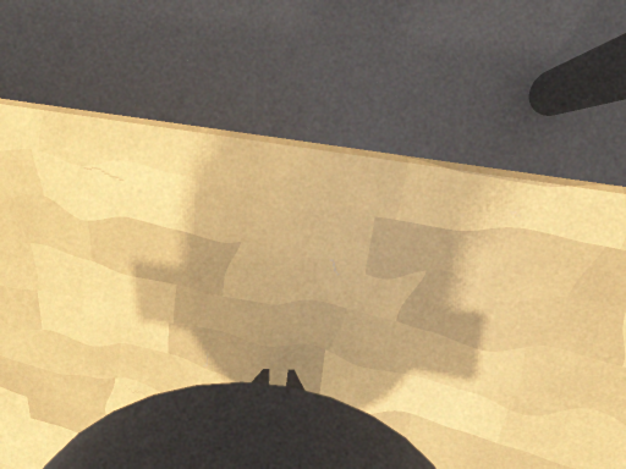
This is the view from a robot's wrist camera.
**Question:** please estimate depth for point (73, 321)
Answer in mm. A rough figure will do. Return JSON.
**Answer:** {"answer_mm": 137}

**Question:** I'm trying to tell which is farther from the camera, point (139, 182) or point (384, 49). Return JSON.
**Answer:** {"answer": "point (384, 49)"}

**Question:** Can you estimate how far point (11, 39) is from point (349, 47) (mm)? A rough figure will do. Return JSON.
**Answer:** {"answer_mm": 882}

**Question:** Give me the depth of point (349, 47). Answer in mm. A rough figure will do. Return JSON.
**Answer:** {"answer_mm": 678}

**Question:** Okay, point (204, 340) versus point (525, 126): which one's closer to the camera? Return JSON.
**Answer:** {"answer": "point (204, 340)"}

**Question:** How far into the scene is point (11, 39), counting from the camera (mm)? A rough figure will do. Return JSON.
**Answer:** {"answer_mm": 811}

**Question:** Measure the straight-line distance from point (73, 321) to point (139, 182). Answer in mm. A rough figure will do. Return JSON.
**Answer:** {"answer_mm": 74}

